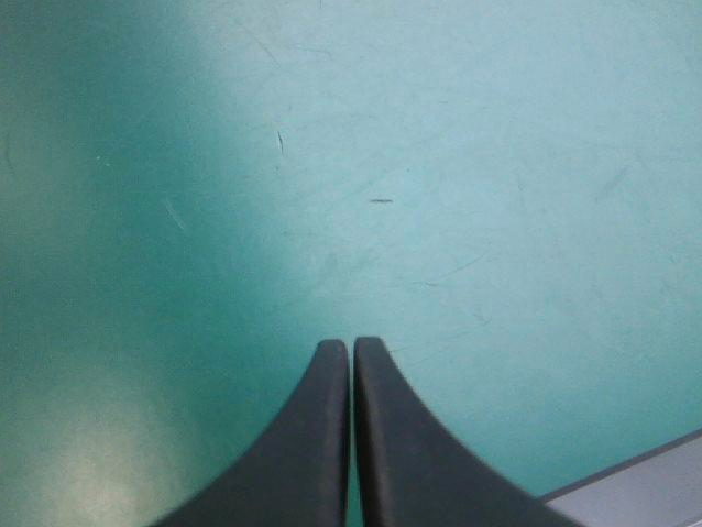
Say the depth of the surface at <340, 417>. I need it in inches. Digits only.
3.4
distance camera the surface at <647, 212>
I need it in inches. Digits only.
9.2
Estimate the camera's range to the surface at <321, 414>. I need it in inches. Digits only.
3.4
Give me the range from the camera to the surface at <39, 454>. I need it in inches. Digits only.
8.2
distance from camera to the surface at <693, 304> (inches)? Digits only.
9.0
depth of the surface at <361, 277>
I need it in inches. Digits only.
8.9
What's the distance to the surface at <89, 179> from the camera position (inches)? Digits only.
9.0
